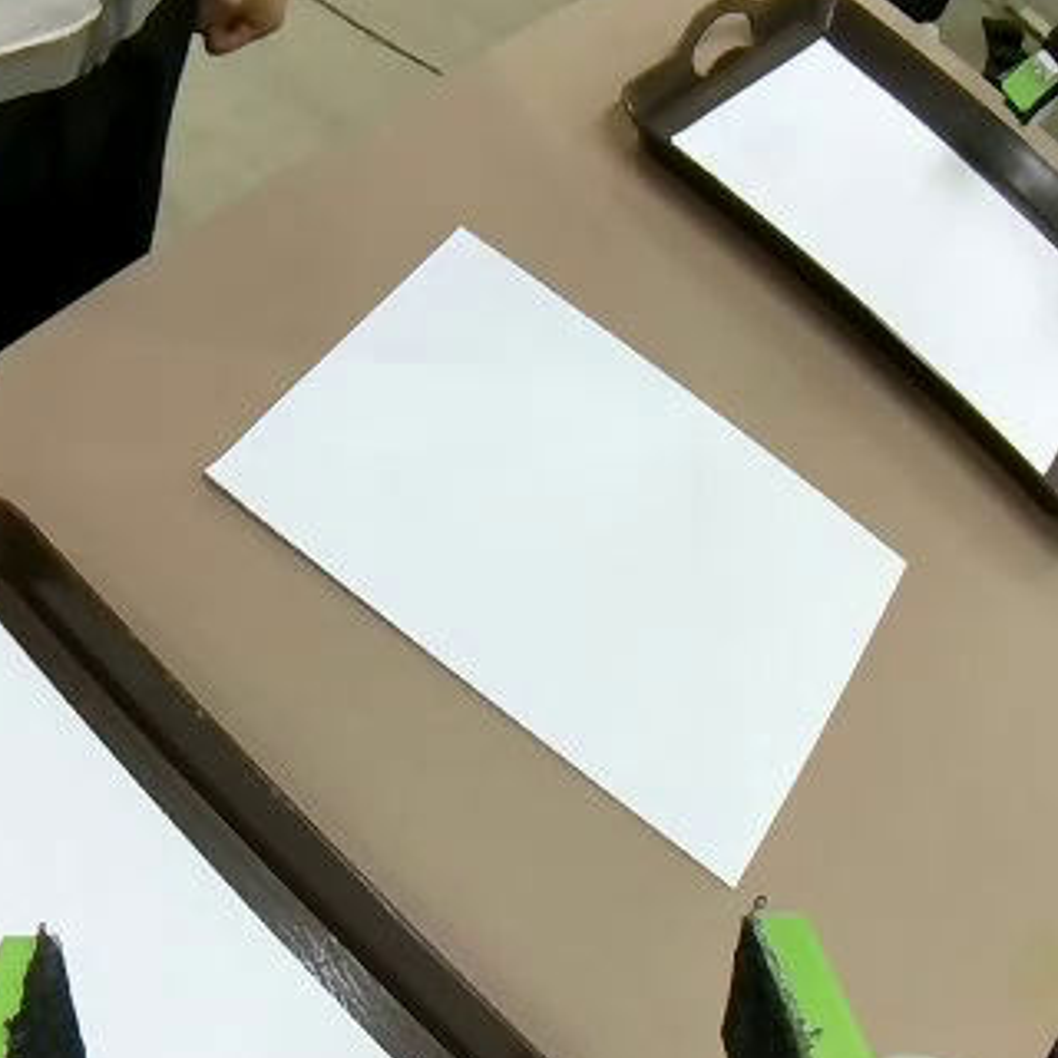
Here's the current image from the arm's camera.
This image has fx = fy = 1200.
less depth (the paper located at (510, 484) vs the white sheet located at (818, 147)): the paper
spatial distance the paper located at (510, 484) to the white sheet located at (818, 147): 36.1 cm
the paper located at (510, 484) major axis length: 29.6 cm
